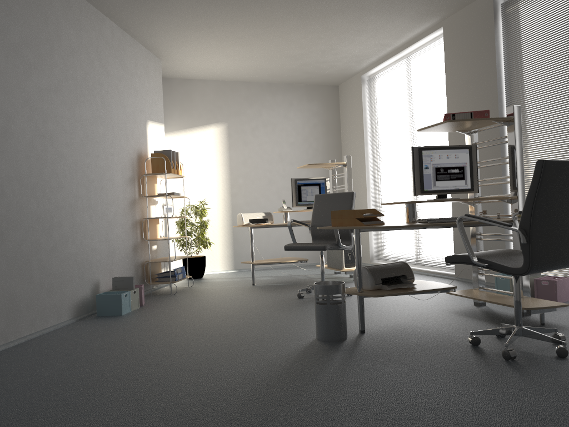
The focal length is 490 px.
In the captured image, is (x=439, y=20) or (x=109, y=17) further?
(x=439, y=20)

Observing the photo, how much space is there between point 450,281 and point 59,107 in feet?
14.3

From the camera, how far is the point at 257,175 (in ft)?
25.8

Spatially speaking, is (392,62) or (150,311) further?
(392,62)

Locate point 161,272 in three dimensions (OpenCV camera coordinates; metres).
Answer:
(-1.48, 0.71, 5.92)

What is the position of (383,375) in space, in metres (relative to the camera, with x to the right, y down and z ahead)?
(0.50, 0.82, 2.49)

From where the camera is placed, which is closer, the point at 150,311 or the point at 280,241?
the point at 150,311

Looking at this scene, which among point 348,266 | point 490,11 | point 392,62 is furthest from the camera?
point 392,62

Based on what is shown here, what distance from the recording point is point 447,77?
5670 millimetres

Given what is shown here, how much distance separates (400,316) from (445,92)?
3.16 m

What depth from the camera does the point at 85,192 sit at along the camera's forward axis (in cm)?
457

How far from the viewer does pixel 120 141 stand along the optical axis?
17.5 ft

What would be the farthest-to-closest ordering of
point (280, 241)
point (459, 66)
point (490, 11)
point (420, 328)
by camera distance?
point (280, 241) → point (459, 66) → point (490, 11) → point (420, 328)

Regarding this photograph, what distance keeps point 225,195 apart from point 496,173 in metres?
4.07

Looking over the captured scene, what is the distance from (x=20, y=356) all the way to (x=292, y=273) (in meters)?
4.31

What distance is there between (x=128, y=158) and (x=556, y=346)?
4.46 metres

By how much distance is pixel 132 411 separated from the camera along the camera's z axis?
2161 millimetres

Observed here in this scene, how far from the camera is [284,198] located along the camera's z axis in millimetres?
7992

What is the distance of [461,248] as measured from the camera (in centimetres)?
556

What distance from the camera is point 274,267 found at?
789 centimetres

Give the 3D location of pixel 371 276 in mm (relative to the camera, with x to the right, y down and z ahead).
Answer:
(600, 435, 3397)

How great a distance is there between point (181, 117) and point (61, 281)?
3923mm

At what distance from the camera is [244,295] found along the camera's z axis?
526 centimetres
